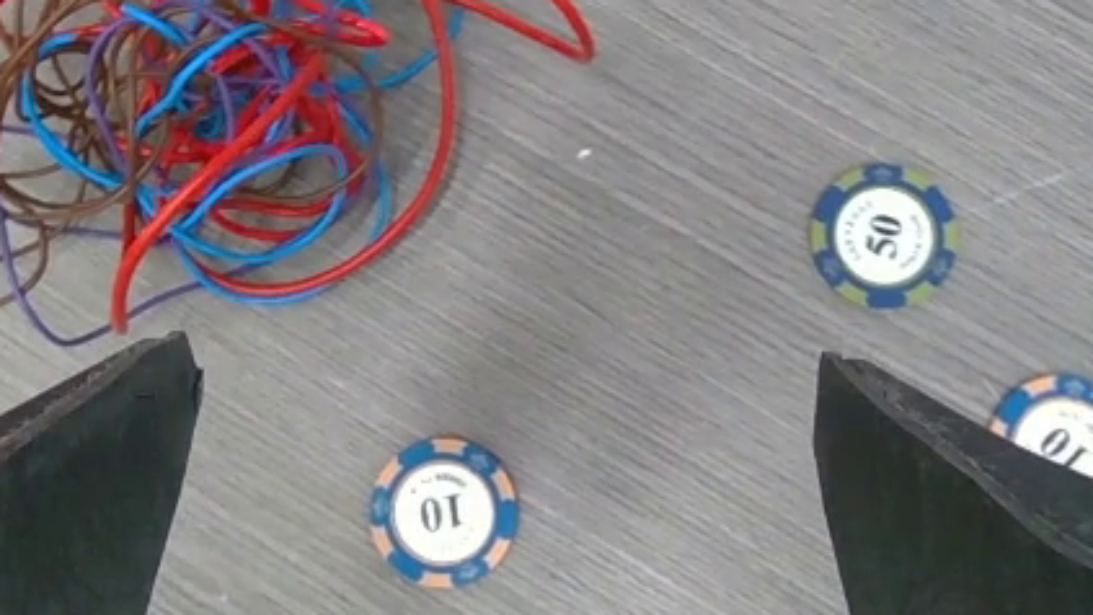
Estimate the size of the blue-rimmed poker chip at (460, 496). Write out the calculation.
True size ~ 4.1 cm
Endpoints: (392, 565), (498, 459)
Size in the image = sqrt((498 - 392)**2 + (565 - 459)**2) = 150 px
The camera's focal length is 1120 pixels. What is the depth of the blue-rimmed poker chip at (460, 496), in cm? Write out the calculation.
Distance = focal length * true size / size in the image = 1120 * 4.1 / 150 = 30.6 cm
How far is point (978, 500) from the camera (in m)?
0.097
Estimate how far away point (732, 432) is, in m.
0.306
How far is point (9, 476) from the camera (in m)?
0.099
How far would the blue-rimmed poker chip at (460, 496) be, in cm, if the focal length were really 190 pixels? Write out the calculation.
Distance = focal length * true size / size in the image = 190 * 4.1 / 150 = 5.2 cm
